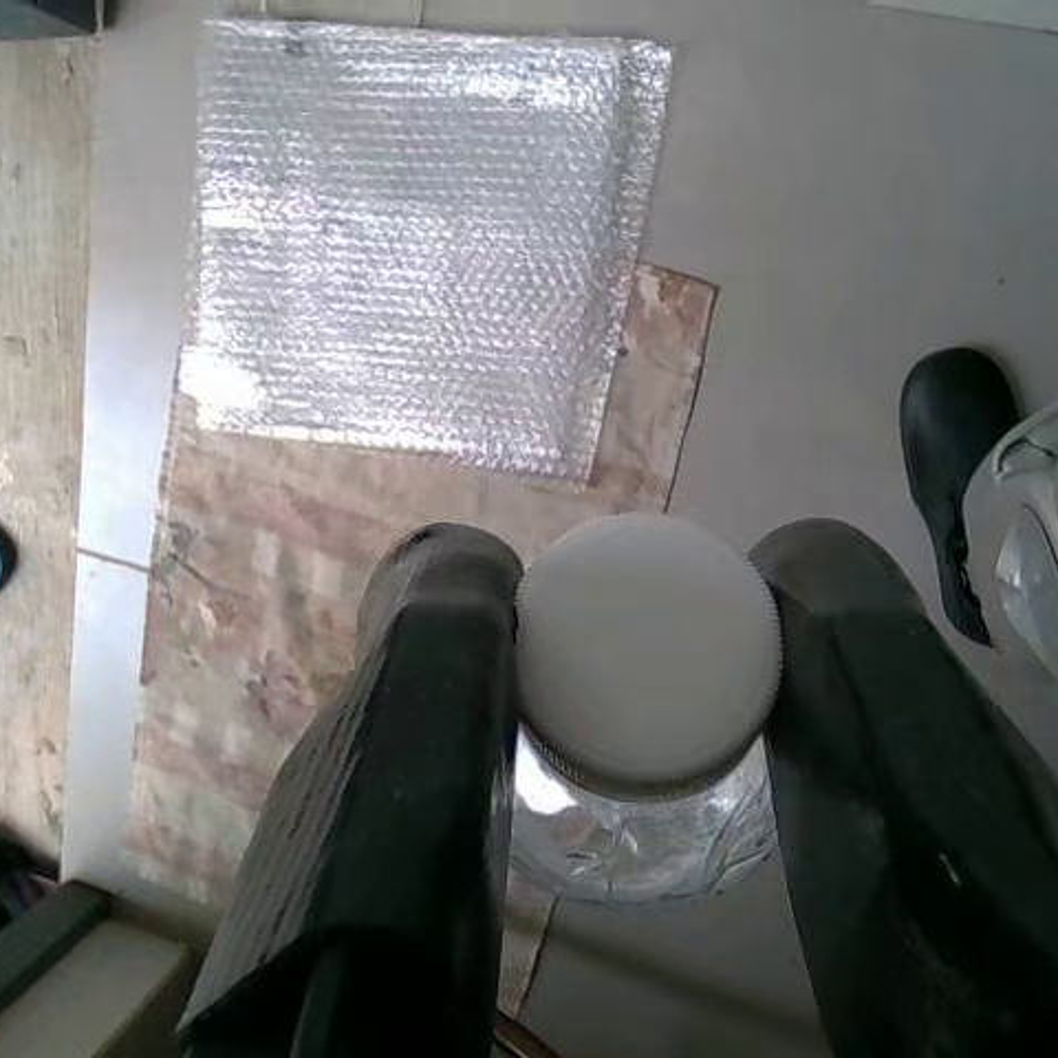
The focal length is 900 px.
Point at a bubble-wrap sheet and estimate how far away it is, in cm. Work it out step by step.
Location: (422, 208)
Edge pixels: (197, 209), (633, 263)
Size in the image = sqrt((633 - 197)^2 + (263 - 209)^2) = 439 px
Physical size ≈ 31.5 cm
Depth = focal length * physical size / size in the image = 900 * 31.5 / 439 = 64.6 cm
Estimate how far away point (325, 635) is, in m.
0.73
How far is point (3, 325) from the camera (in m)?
0.76
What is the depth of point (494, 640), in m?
0.07
